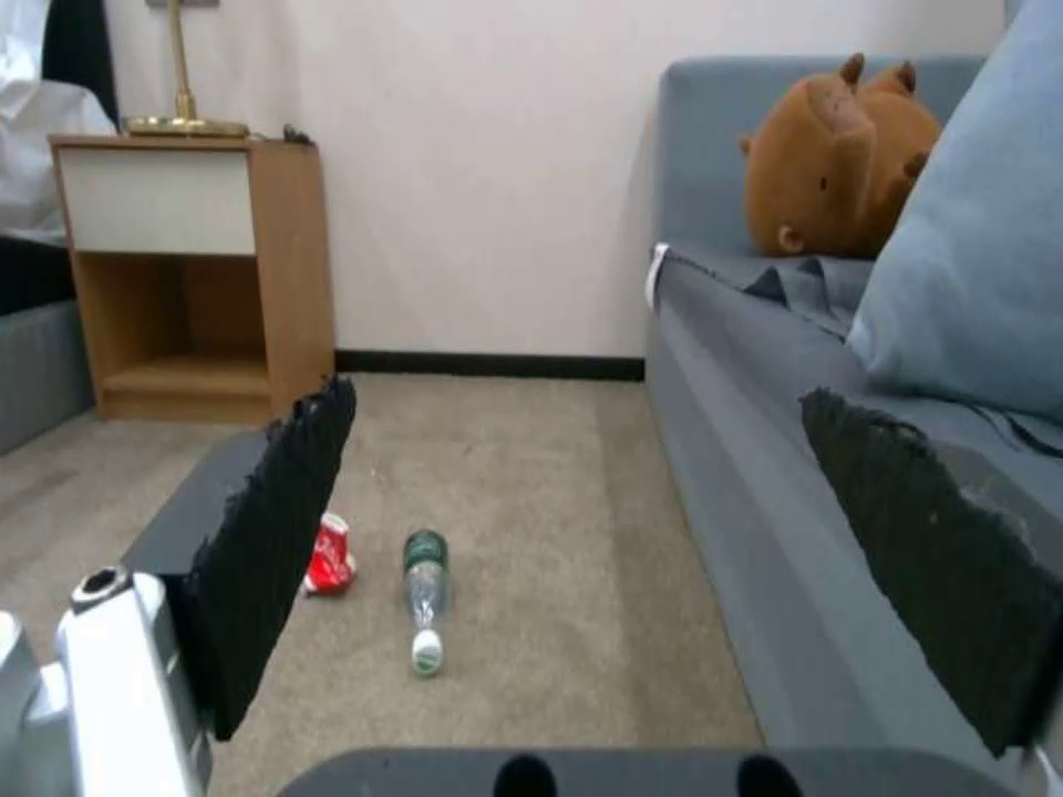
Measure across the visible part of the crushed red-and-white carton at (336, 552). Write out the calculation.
True size: about 8.7 cm
Edge pixels: (324, 593), (345, 523)
Apparent size = sqrt((345 - 324)^2 + (593 - 523)^2) = 73 px
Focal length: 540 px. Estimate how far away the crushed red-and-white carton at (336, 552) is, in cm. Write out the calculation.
Depth = focal length * true size / apparent size = 540 * 8.7 / 73 = 64.4 cm
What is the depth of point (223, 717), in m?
0.073
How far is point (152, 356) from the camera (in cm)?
126.5
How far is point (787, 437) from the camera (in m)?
0.415
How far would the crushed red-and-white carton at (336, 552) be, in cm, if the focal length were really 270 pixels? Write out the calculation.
Depth = focal length * true size / apparent size = 270 * 8.7 / 73 = 32.2 cm
